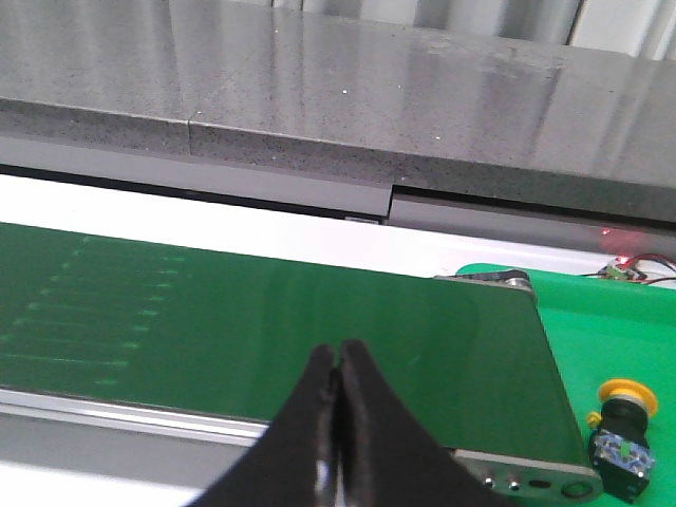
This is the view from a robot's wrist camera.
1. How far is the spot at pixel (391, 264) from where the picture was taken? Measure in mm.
528 mm.
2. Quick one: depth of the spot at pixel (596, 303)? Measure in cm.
48.4 cm.
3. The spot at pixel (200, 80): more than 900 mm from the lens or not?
No.
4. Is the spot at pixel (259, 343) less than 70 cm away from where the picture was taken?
Yes.
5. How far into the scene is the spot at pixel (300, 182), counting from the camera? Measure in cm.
57.2 cm.
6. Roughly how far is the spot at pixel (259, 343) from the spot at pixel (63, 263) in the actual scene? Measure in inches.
6.2 in.
